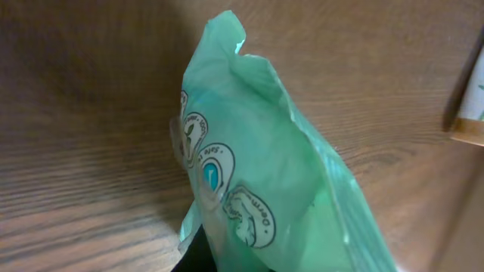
For the tool tip to get to the green packet at pixel [280, 208], move it 1.0 centimeters right, 3.1 centimeters up and 2.6 centimeters back.
